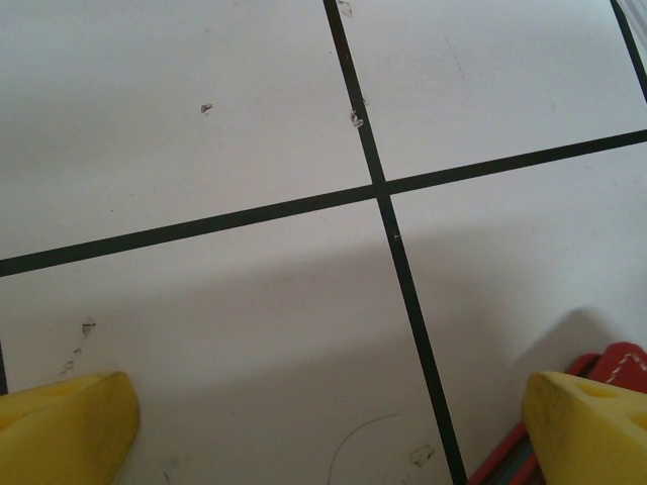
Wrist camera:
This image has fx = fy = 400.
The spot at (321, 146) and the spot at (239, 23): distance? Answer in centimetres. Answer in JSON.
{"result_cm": 4.2}
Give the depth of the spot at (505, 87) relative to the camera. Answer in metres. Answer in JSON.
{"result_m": 0.123}
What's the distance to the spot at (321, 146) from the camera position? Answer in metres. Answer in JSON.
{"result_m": 0.110}
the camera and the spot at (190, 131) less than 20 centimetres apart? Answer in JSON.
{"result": true}
